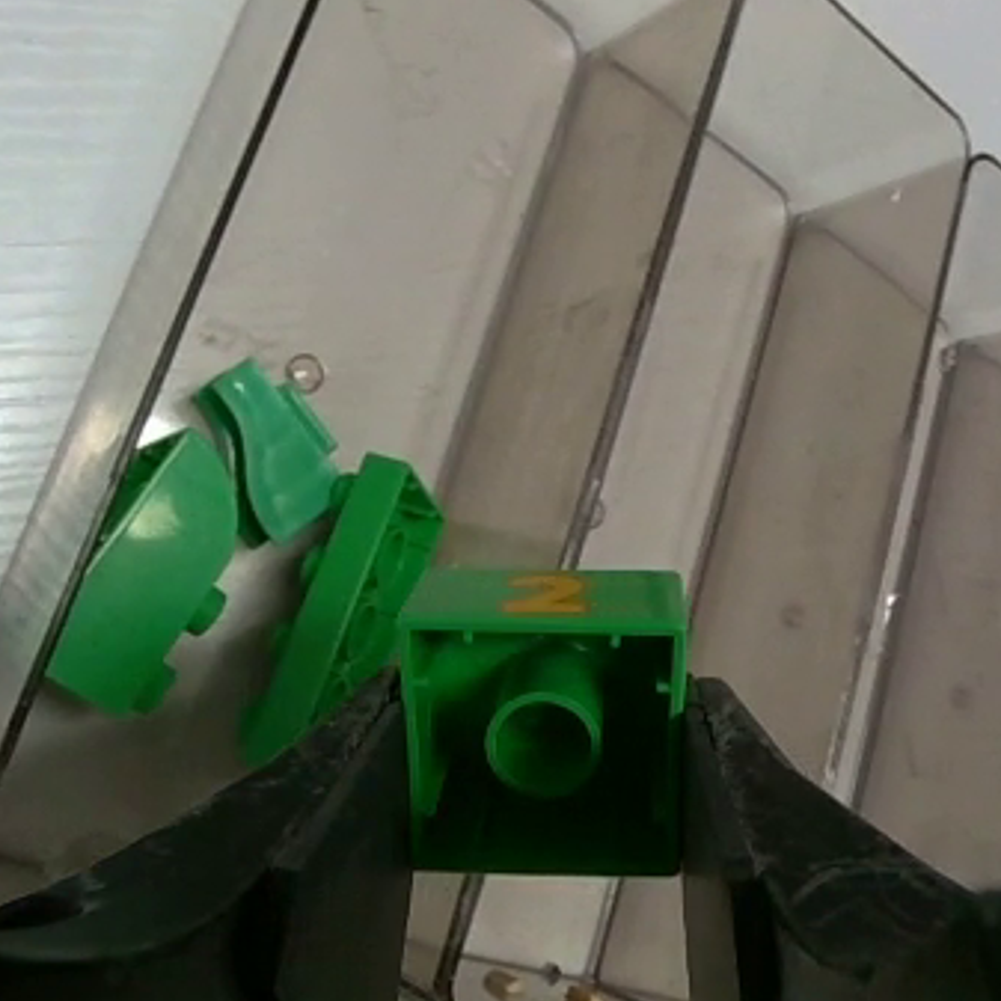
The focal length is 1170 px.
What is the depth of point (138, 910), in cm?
7.4
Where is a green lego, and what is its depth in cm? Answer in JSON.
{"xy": [161, 550], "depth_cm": 19.5}
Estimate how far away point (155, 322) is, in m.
0.191
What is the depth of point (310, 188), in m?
0.249
